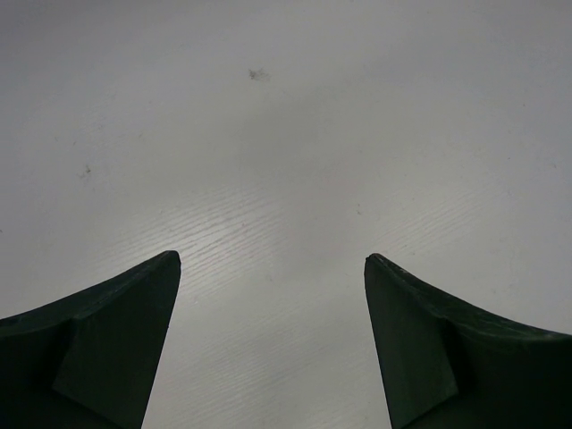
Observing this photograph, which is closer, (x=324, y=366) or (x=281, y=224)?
(x=324, y=366)

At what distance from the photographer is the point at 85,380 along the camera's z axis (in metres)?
0.079

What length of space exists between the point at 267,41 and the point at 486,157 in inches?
9.92

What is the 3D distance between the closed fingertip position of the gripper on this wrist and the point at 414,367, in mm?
73

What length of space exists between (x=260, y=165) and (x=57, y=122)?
8.41 inches

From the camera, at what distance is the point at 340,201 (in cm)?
32.5

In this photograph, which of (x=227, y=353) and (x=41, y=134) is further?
(x=41, y=134)

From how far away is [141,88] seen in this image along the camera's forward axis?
14.15 inches

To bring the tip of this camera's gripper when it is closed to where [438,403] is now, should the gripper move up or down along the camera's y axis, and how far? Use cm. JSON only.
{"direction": "down", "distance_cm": 2.5}

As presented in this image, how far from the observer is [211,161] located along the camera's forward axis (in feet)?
1.105

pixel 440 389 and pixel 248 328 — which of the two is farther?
pixel 248 328

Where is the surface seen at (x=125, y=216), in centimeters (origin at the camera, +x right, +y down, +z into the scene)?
(-14.6, -0.3, 32.5)

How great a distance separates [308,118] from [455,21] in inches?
7.83

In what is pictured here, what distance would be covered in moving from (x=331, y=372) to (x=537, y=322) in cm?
18.2

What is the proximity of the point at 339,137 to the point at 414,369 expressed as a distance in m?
0.276

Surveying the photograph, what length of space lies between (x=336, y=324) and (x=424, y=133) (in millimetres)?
202

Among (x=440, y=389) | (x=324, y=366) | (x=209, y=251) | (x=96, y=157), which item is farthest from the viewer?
(x=96, y=157)

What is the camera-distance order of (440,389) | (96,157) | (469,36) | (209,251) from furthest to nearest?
1. (469,36)
2. (96,157)
3. (209,251)
4. (440,389)

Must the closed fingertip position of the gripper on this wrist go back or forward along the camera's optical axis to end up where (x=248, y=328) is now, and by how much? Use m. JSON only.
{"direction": "forward", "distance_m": 0.148}

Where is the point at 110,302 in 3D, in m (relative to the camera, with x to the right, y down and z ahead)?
(-0.045, 0.022, 0.090)

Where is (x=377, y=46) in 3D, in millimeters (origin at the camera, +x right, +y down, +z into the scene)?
(101, -184, 367)

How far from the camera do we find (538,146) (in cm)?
33.5

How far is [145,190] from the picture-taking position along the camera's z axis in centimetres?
33.1

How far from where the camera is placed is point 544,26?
1.209 feet

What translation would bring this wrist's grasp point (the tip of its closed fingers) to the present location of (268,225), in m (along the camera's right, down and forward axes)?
(-0.007, -0.012, 0.171)

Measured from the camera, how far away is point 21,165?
34.0 centimetres

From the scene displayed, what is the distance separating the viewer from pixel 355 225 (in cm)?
31.9
